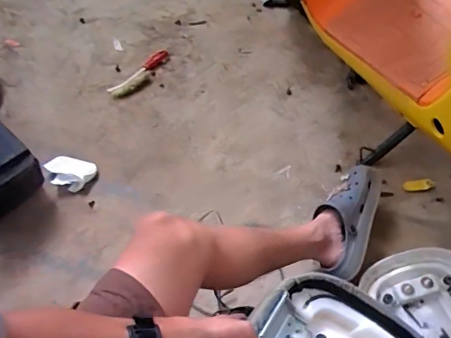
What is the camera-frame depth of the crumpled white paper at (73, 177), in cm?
104.1
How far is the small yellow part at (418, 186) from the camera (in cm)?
108.8
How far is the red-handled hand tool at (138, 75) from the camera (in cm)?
126.1
